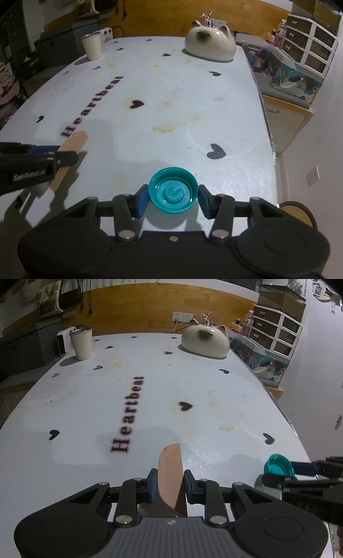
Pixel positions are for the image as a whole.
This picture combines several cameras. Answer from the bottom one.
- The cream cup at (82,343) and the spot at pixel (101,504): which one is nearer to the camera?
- the spot at pixel (101,504)
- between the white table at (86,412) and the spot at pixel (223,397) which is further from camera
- the spot at pixel (223,397)
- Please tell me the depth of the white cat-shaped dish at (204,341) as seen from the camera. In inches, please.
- 17.8 in
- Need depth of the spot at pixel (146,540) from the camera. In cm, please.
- 4.8 cm
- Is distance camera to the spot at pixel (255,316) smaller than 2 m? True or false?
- true
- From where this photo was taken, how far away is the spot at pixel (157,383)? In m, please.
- 0.346 m
